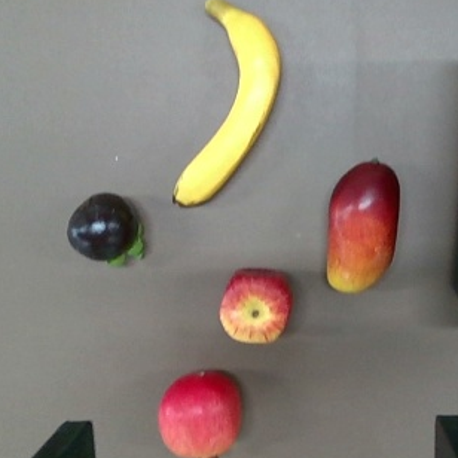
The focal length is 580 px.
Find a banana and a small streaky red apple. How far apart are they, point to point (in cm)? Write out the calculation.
Banana: pixel (219, 158), depth ≈ 51.2 cm
Small streaky red apple: pixel (259, 299), depth ≈ 50.2 cm
Offset across the image ≈ 12.9 cm
Depth offset = 51.2 - 50.2 = 1.0 cm
Straight-line distance = √(offset across the image² + depth offset²) = √(12.9² + 1.0²) = 12.9 cm
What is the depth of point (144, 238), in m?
0.559
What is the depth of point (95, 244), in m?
0.508
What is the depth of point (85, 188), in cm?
55.3
